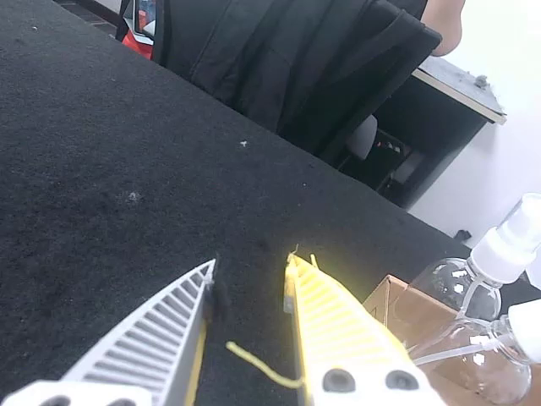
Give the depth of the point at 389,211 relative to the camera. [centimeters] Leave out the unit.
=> 41.2
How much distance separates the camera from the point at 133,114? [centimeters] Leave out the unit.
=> 35.0
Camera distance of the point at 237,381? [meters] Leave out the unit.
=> 0.212
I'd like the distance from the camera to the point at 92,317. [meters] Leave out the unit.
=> 0.204
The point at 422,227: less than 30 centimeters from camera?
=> Nope
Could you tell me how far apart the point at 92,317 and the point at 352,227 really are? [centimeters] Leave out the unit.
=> 23.9
